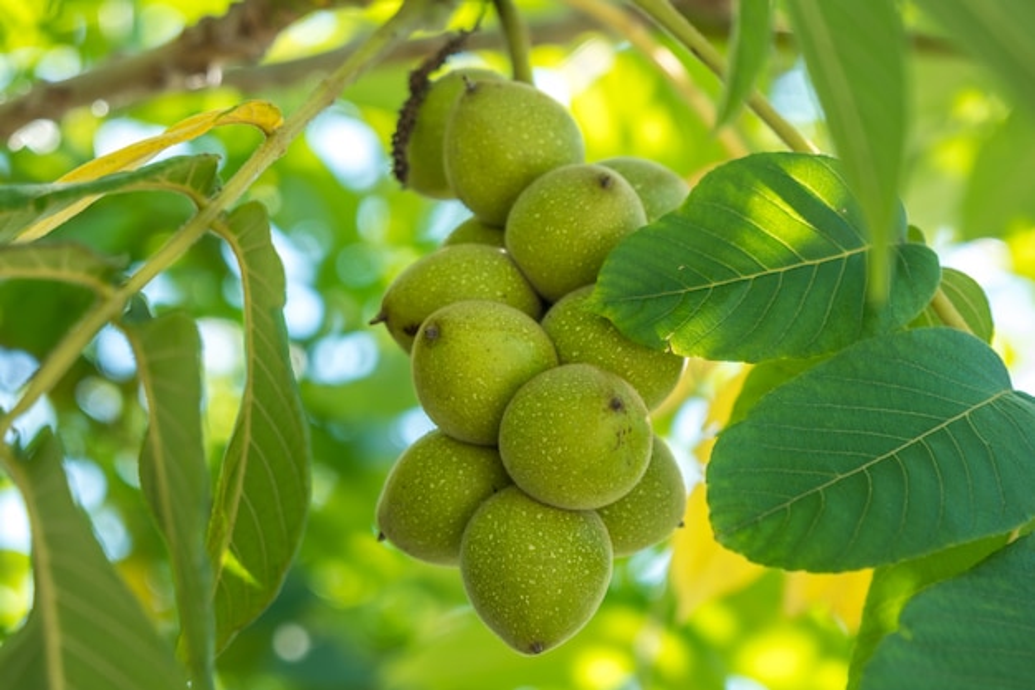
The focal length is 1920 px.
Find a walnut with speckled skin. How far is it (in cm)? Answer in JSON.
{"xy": [534, 570], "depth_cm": 52.2}
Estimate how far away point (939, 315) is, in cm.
55.9
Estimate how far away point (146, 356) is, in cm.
50.0
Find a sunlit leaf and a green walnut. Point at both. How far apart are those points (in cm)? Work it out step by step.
Sunlit leaf: pixel (258, 444), depth: about 54.5 cm
Green walnut: pixel (453, 287), depth: about 56.5 cm
Difference across the image: about 7.1 cm
Depth difference = 56.5 - 54.5 = 2.0 cm
Distance = sqrt(difference across the image^2 + depth difference^2) = sqrt(7.1^2 + 2.0^2) = 7.4 cm
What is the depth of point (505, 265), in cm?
57.2
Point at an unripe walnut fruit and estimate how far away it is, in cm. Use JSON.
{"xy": [505, 144], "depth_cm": 59.6}
